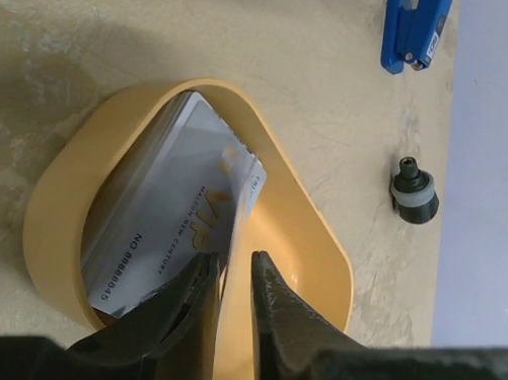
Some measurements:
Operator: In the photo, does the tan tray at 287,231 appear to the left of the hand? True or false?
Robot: false
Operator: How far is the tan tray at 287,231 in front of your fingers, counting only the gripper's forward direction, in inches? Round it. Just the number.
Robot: 3
